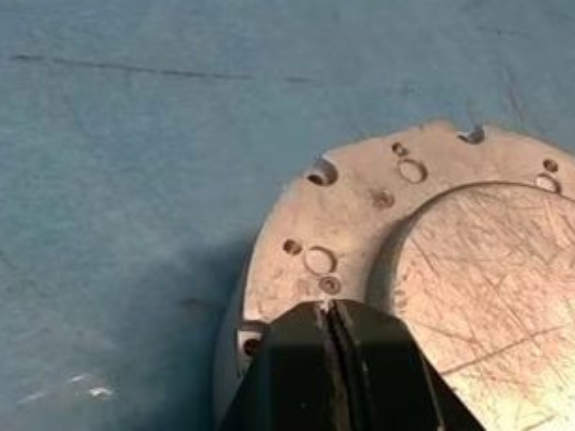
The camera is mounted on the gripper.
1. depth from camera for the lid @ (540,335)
4.5in
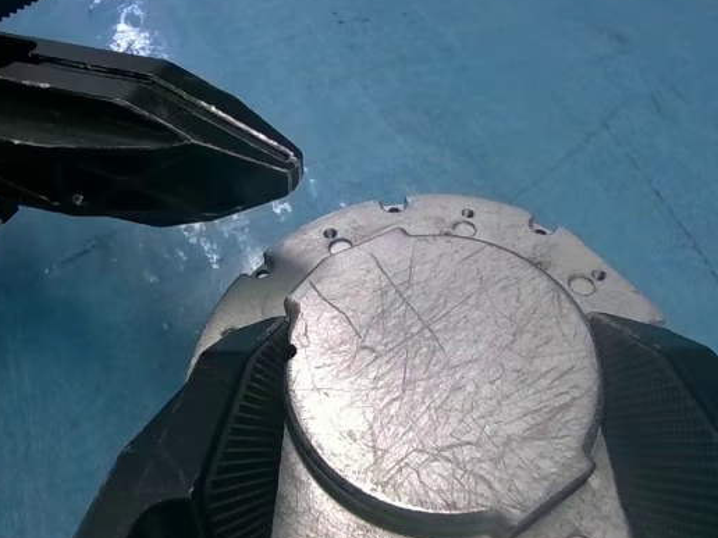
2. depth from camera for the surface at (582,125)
7.7in
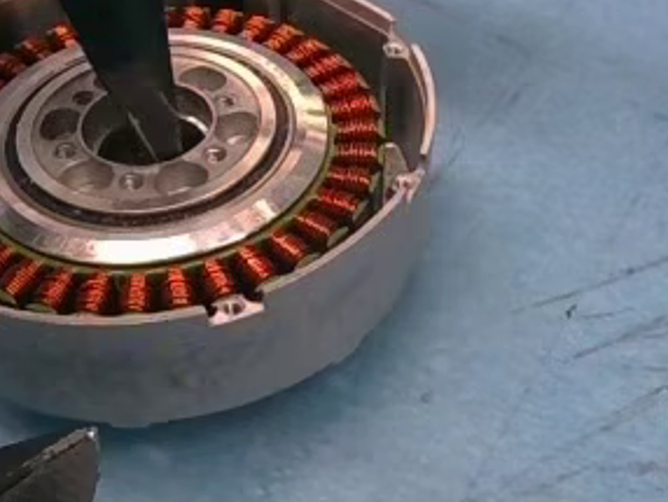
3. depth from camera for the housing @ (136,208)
5.6in
